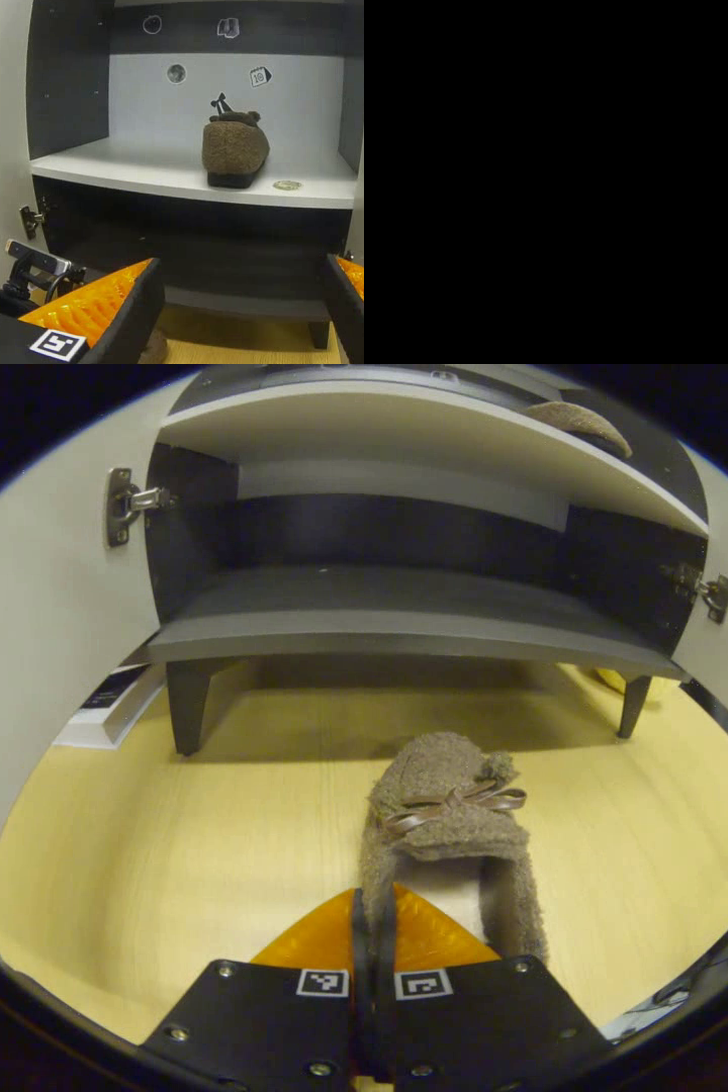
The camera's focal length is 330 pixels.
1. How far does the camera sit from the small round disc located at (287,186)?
404 mm
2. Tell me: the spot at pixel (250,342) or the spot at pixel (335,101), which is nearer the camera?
The spot at pixel (250,342)
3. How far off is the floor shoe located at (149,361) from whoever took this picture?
401 mm
